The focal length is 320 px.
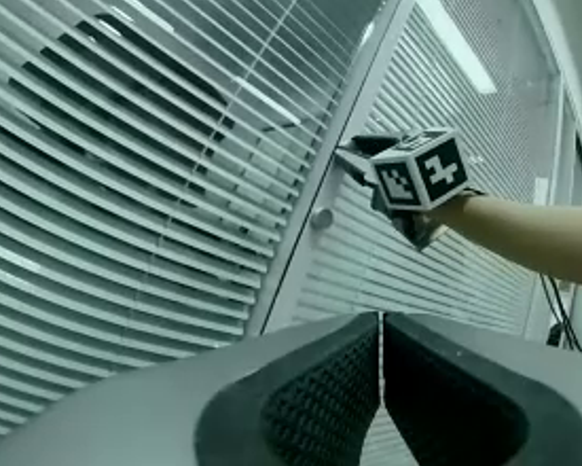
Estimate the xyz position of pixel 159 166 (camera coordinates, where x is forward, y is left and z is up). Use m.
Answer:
(0.370, 0.154, 0.072)

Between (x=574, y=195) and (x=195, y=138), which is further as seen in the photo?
(x=574, y=195)

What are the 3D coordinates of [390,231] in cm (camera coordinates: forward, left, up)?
(55.4, -17.5, -0.2)

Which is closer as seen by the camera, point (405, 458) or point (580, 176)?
point (405, 458)

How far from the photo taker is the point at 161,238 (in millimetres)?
381

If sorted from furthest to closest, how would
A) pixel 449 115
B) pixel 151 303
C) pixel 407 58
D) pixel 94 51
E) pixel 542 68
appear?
pixel 542 68, pixel 449 115, pixel 407 58, pixel 151 303, pixel 94 51

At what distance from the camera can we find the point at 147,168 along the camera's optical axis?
0.365m

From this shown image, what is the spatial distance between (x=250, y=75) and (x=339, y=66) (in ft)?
0.520

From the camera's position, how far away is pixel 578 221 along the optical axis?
23.8 centimetres

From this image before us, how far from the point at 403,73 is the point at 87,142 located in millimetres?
513

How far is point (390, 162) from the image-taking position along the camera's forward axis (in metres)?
0.303

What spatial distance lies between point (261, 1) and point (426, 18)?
1.295ft

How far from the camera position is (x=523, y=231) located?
0.903 feet

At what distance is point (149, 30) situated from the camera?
12.74 inches

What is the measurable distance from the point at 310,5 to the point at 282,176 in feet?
0.885

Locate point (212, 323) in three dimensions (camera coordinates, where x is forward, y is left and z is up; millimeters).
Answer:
(428, 102, -116)

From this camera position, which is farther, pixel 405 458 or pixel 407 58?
pixel 405 458

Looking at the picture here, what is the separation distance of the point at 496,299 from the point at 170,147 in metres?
0.949

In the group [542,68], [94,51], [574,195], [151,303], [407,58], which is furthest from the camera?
[574,195]

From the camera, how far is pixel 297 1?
1.315ft

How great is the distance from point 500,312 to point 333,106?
85.4cm

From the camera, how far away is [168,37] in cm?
33.6

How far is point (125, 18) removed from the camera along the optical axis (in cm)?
30.5
